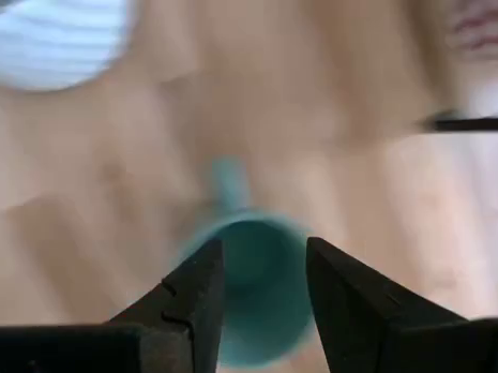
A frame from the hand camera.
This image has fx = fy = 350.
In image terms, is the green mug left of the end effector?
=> No.
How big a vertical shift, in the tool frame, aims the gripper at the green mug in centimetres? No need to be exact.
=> 9 down
